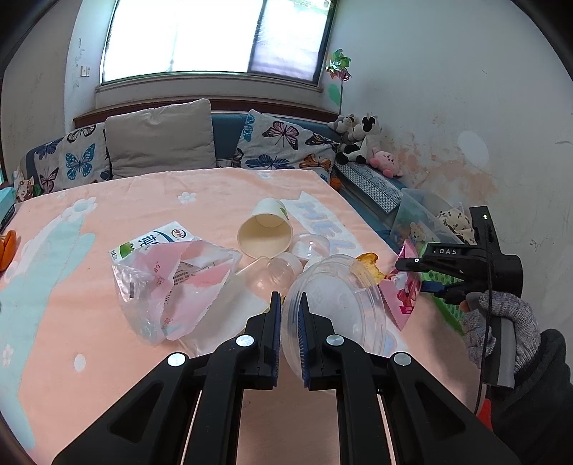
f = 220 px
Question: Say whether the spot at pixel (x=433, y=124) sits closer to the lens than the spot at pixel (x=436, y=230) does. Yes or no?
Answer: no

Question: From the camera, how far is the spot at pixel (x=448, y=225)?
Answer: Approximately 29.0 inches.

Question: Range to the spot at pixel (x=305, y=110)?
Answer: Looks like 57.5 inches.

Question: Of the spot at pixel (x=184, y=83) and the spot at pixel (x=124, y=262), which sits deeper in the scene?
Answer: The farther one is the spot at pixel (x=184, y=83).

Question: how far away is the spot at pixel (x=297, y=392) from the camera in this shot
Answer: Looks like 6.9 inches.

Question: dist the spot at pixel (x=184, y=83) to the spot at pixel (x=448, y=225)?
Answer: Around 79.4 inches.

